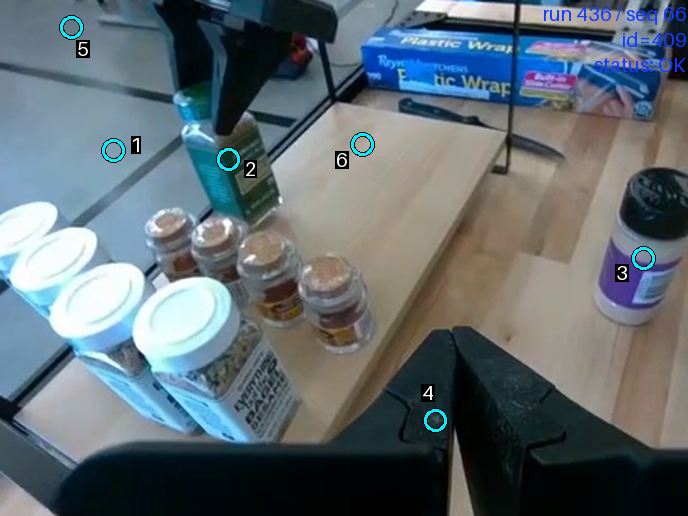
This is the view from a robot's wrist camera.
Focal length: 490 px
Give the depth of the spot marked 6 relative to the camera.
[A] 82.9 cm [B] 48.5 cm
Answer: B
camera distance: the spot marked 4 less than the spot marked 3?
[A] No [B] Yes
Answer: B
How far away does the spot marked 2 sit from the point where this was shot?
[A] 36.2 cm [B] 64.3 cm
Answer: A
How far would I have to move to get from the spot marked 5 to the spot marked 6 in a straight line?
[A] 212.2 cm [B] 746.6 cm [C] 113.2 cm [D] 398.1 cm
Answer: D
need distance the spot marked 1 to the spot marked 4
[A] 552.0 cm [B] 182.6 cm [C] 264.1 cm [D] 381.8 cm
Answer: C
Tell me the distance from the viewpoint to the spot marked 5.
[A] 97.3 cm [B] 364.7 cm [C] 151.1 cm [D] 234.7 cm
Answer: B
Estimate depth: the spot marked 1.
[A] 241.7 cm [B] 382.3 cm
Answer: A
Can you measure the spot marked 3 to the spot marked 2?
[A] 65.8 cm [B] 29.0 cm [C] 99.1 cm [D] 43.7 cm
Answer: B
